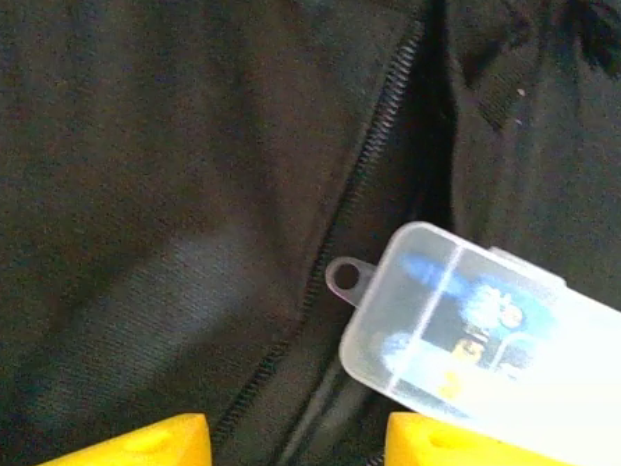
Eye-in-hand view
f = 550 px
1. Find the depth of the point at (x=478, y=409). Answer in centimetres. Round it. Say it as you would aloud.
Thirteen centimetres.
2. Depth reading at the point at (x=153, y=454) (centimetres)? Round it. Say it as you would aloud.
Eight centimetres.
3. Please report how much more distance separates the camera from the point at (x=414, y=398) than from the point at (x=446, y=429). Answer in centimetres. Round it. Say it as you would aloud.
Five centimetres.
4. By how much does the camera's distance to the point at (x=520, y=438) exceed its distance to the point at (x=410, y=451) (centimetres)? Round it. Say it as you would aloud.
Six centimetres.
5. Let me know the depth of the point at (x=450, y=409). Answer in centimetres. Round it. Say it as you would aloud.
Thirteen centimetres.
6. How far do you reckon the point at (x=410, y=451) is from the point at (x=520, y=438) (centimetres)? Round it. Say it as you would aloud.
Seven centimetres.
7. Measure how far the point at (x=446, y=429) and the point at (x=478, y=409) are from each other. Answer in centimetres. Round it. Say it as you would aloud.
Five centimetres.
